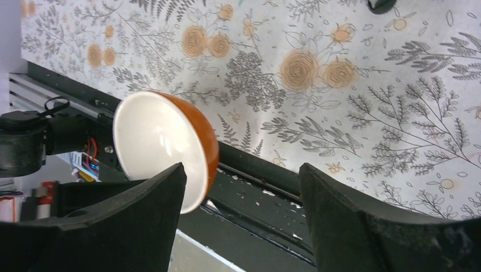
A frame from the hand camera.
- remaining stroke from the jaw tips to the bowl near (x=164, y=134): 0.077 meters
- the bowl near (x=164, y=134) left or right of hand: Left
